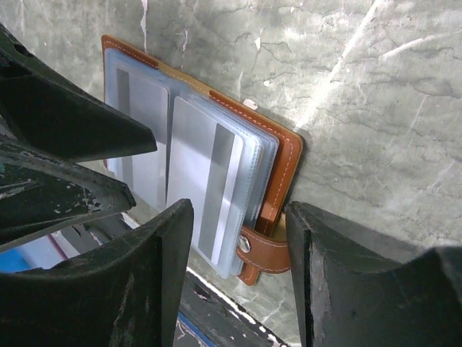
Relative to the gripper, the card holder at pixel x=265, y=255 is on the right.
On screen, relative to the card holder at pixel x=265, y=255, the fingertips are higher.
